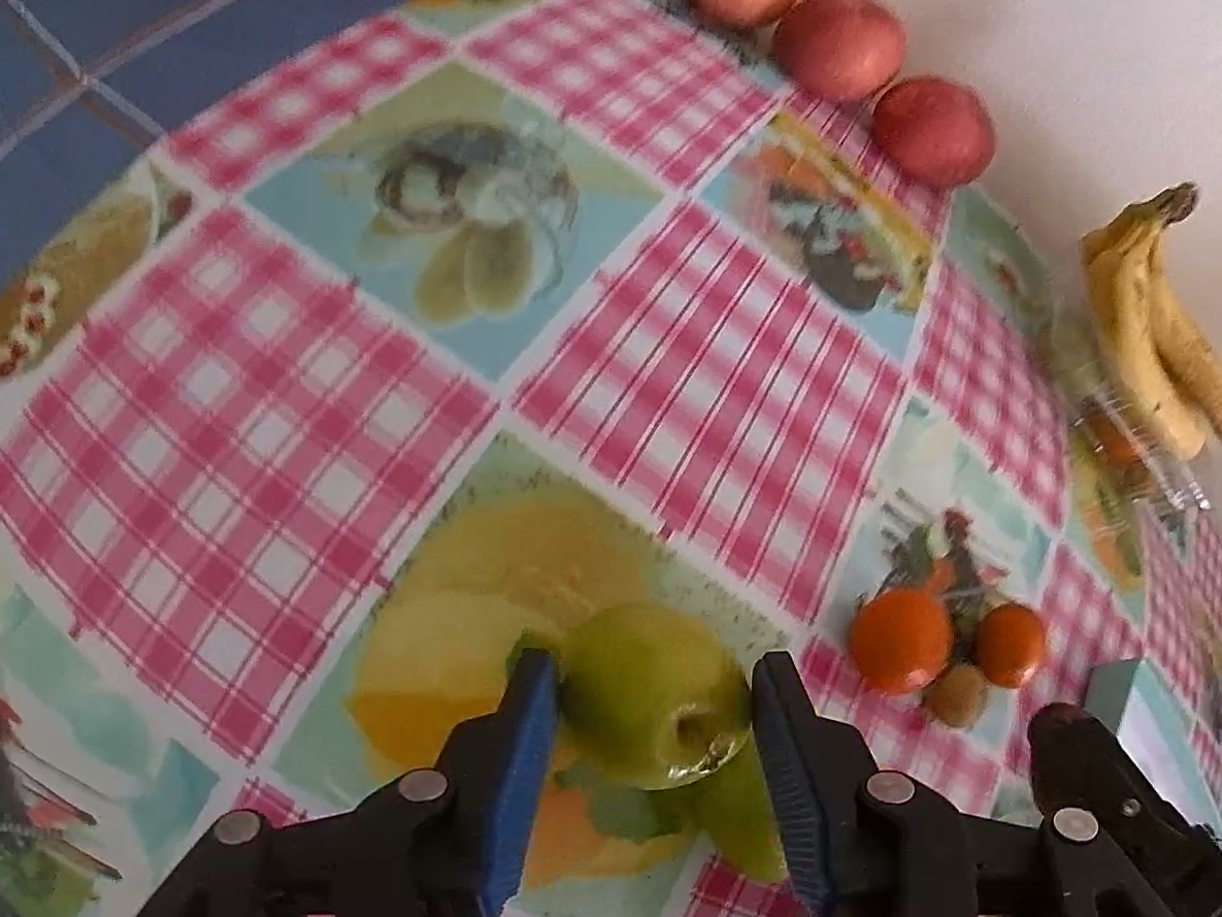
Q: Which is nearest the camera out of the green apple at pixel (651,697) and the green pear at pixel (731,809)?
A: the green apple
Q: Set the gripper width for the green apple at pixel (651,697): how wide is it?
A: around 3.3 centimetres
